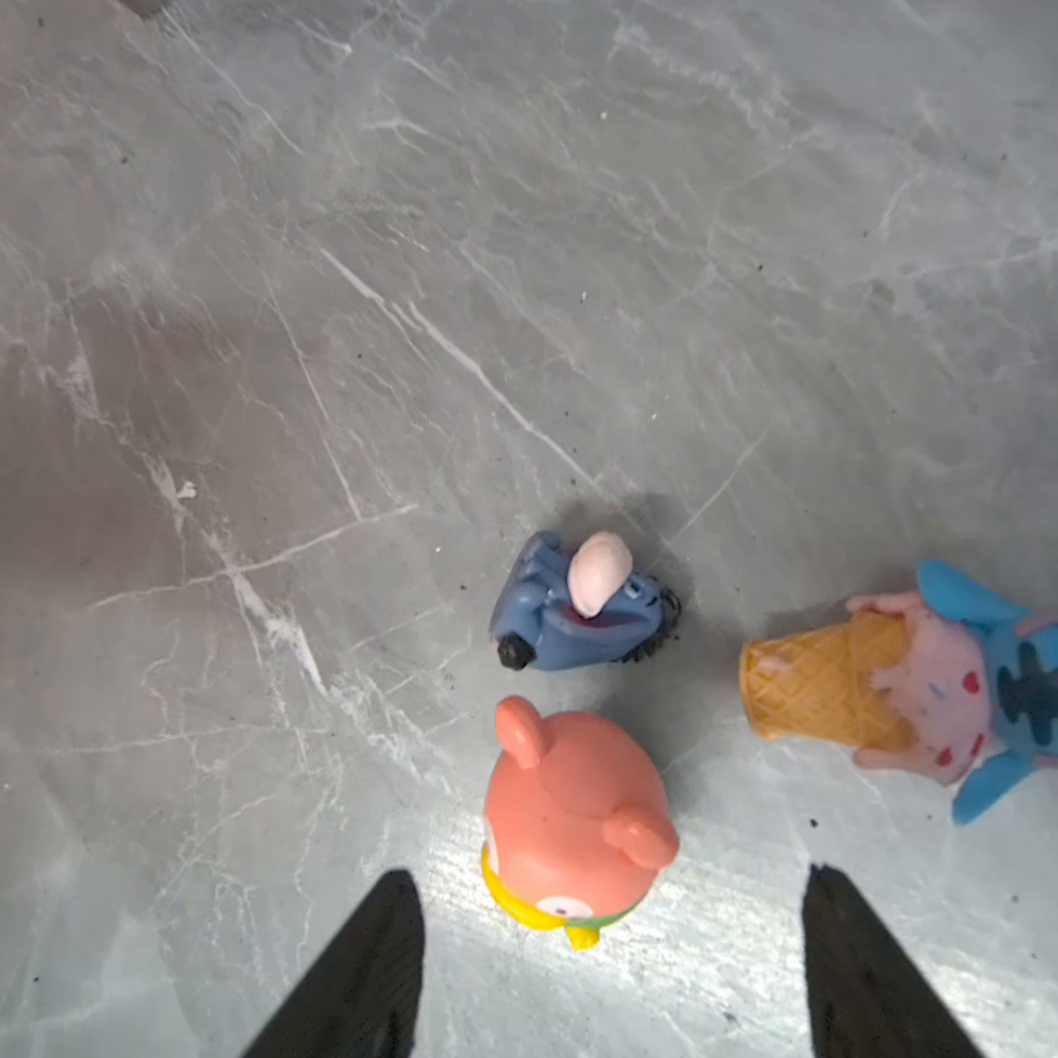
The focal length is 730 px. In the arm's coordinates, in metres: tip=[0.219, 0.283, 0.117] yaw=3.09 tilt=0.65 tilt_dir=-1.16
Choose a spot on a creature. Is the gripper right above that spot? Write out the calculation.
Creature: at (580, 839)
Where the gripper would land: (729, 735)
Offset right in the picture ≈ -0.021 m
Offset up in the picture ≈ -0.009 m
Picture right, in the arm's axes = (cos(yaw), sin(yaw)) = (cos(3.09), sin(3.09)) = (-0.999, 0.052)
Picture up, in the arm's axes = (-sin(yaw), cos(yaw)) = (-0.052, -0.999)
Move = offset right × picture right + offset up × picture up = -0.021 × (-0.999, 0.052) + (-0.009) × (-0.052, -0.999) = (0.021, 0.008) m
New position = tip + move = (0.219, 0.283) + (0.021, 0.008) = (0.240, 0.291) m
Length of the move = √(0.021² + 0.008²) = 0.022 m
Lined up (within 0.02 m)? 0.022 ≥ 0.02, so no
